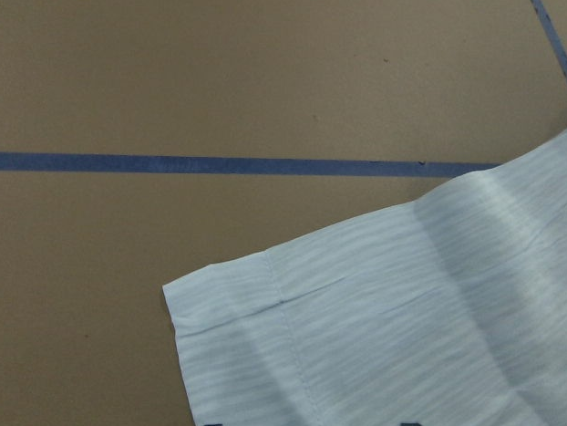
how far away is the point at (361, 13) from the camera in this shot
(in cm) Somewhere near 29 cm.
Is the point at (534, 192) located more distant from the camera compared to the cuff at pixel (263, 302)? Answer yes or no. yes
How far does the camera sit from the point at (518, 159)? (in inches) That's 10 in.
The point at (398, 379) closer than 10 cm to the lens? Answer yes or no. no
